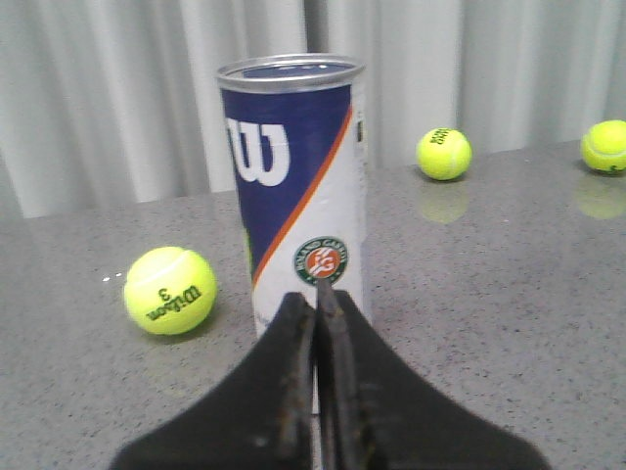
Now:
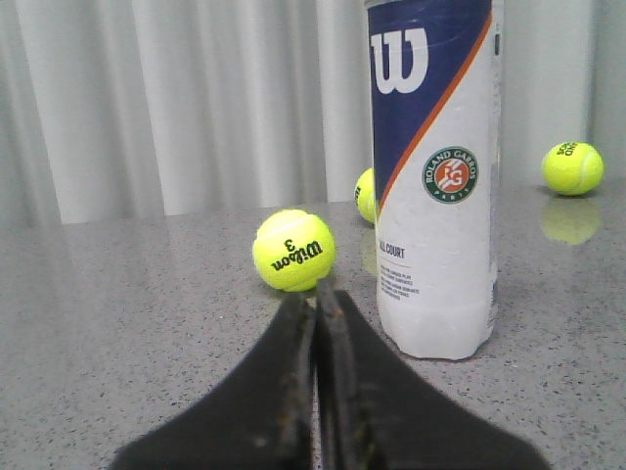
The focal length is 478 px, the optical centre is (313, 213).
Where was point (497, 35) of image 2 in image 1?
[359, 123]
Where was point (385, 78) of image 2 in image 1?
[246, 166]
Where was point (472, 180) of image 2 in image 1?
[343, 263]
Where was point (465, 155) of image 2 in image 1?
[334, 242]
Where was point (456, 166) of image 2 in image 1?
[326, 254]
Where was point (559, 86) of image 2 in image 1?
[434, 68]
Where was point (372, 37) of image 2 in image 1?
[228, 119]
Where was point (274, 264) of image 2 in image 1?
[149, 315]
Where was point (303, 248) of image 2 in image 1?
[180, 295]
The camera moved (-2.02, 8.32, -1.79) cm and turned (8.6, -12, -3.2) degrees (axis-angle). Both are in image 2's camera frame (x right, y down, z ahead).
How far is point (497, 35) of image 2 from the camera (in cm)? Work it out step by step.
Match in image 1: (359, 123)
Lens distortion: small
With the camera's turn undone = (359, 123) rotated by (-8.6, 12, 3.2) degrees = (465, 199)
Shift in y = 199 - 35 = 164 px
Pixels from centre = 199 - 213 = -14 px
Depth = (focal length * move down - pixels from centre * move ahead) / shift = (478 * 8.32 - (-14) * (-1.79)) / 164 = (3976.96 - 25.06) / 164 = 3951.9 / 164 = 24.1 cm
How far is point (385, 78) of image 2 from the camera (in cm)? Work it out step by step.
Match in image 1: (246, 166)
Lens distortion: small
With the camera's turn undone = (246, 166) rotated by (-8.6, 12, 3.2) degrees = (347, 237)
Shift in y = 237 - 78 = 159 px
Pixels from centre = 237 - 213 = 24 px
Depth = (focal length * move down - pixels from centre * move ahead) / shift = (478 * 8.32 - 24 * (-1.79)) / 159 = (3976.96 - (-42.96)) / 159 = 4019.92 / 159 = 25.3 cm
